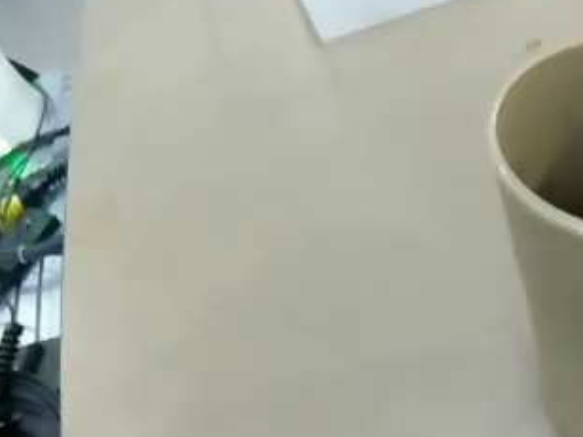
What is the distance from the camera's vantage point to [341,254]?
1.250ft

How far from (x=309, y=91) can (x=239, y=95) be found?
0.190ft

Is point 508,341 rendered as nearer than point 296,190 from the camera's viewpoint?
Yes

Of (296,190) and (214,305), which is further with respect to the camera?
(296,190)

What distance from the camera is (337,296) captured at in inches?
14.30

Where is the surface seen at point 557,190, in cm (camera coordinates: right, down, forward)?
(9.4, -1.2, 23.3)

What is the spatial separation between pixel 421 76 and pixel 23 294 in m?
0.456

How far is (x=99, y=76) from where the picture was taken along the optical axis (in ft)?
2.037

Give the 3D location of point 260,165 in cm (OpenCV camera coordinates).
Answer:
(-2.1, -3.5, 45.5)

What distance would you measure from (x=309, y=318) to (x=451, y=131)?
0.153 metres

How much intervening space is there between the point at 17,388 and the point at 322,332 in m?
0.352

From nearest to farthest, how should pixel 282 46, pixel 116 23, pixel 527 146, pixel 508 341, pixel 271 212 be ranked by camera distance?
pixel 527 146 → pixel 508 341 → pixel 271 212 → pixel 282 46 → pixel 116 23

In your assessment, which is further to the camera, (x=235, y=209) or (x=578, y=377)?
(x=235, y=209)

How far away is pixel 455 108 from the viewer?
432mm

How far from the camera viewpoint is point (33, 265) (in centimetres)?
69.8

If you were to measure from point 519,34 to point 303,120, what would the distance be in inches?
6.53

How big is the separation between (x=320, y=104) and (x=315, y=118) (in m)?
0.015

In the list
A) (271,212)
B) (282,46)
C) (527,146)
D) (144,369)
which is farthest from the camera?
(282,46)

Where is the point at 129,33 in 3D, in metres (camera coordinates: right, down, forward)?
(-0.161, -0.187, 0.660)

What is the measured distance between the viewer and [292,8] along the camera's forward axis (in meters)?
0.584

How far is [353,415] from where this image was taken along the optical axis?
0.313 m

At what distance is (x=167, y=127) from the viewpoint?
0.521m

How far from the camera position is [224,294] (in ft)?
1.279
